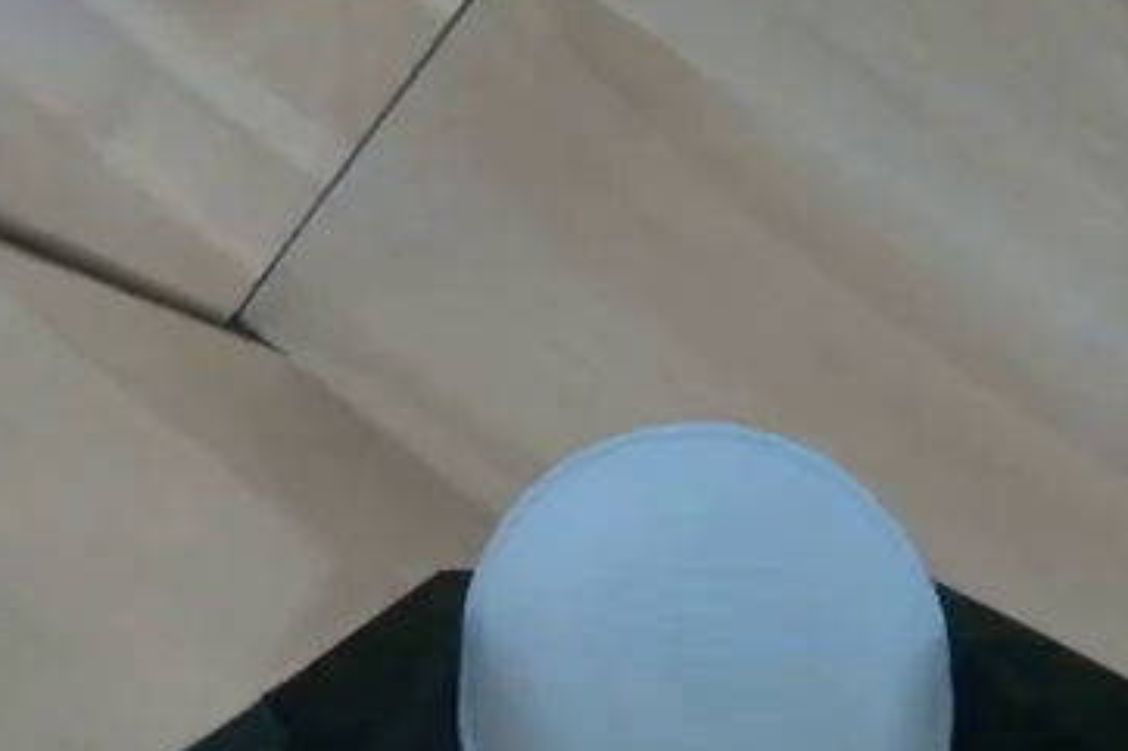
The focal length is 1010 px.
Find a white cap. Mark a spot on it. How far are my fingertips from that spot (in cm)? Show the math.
Where the fingertips would meet: pixel (681, 615), depth: about 10.9 cm
White cap: pixel (702, 693), depth: about 8.7 cm
Forward = object depth - fingertip depth = 8.7 - 10.9 = -2.2 cm
Right of the fingertips: about 0.0 cm
Down from the fingertips: about 0.3 cm
Distance = sqrt(forward^2 + right^2 + down^2) = sqrt((-2.2)^2 + 0.0^2 + 0.3^2) = 2.2 cm
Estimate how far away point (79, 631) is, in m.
0.290
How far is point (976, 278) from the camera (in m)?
0.223
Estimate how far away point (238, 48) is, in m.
0.297
